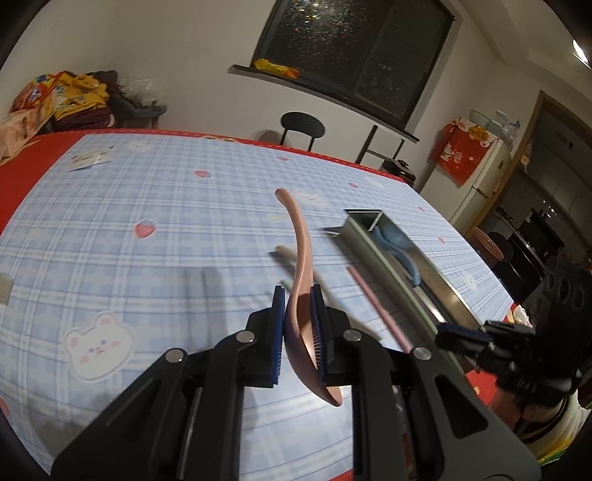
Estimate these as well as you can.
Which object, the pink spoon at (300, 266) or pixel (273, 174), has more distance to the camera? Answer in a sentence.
In this photo, of the pink spoon at (300, 266) and pixel (273, 174), the more distant one is pixel (273, 174).
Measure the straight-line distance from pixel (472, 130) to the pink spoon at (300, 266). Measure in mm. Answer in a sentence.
Measured point to point, pixel (472, 130) and the pink spoon at (300, 266) are 2136mm apart.
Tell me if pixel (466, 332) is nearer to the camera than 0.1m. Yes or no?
No
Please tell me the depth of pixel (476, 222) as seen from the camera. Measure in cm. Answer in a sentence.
The camera is separated from pixel (476, 222) by 168.6cm.
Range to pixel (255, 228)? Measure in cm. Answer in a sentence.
Pixel (255, 228) has a depth from the camera of 28.4cm.
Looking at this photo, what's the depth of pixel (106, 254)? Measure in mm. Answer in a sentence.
The distance between the lens and pixel (106, 254) is 168mm.
